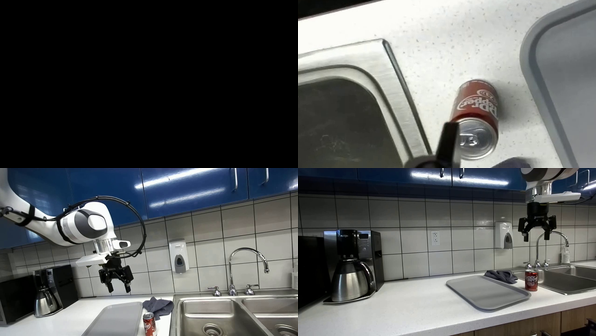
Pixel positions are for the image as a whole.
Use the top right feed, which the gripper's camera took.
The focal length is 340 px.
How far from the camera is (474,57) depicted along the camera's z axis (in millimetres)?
421

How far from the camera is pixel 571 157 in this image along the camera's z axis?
1.474 feet

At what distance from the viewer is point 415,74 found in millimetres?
440

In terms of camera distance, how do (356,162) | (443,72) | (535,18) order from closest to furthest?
(535,18) → (443,72) → (356,162)

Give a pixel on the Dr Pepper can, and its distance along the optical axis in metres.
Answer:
(475, 109), 0.356 metres

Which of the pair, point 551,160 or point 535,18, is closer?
point 535,18

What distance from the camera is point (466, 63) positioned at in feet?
1.393

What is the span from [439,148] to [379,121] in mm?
346

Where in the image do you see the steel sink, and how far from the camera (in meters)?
[305,131], 0.642 meters

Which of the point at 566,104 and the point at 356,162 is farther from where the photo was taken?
the point at 356,162

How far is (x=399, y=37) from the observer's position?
42.3 cm

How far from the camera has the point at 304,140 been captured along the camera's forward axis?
25.64 inches

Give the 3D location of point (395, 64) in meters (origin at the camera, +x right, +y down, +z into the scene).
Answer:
(-0.063, -0.024, 0.435)

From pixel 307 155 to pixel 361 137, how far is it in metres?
0.120

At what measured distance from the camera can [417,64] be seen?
434 mm

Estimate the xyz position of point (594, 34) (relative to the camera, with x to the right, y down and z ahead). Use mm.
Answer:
(177, -59, 390)

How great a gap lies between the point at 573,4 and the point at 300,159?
565 mm

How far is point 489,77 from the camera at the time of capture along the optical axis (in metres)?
0.428

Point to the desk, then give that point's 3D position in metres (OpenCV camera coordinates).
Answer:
(452, 30), at (0.008, -0.064, 0.412)

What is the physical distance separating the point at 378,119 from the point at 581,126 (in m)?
0.274
